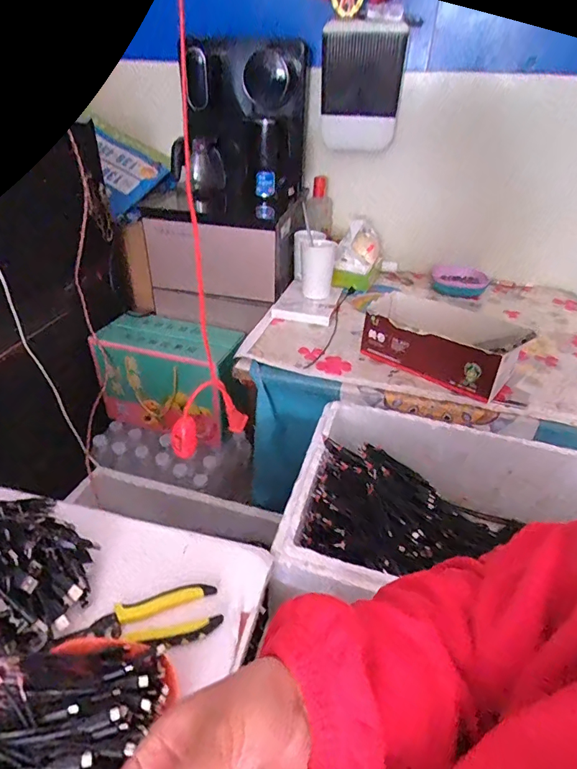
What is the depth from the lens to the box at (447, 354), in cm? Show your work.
Opposite edges: (364, 319), (513, 368)
Physical span parallel to the image plane: about 29.0 cm
Span in pixels = sqrt((513 - 364)^2 + (368 - 319)^2) = 157 px
Focal length: about 460 px
Depth = focal length * physical span / span in pixels = 460 * 29.0 / 157 = 85.0 cm
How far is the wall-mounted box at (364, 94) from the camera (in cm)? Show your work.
Opposite edges: (366, 20), (361, 151)
Physical span parallel to the image plane: about 27.6 cm
Span in pixels = sqrt((366 - 361)^2 + (151 - 20)^2) = 131 px
Depth = focal length * physical span / span in pixels = 460 * 27.6 / 131 = 96.9 cm
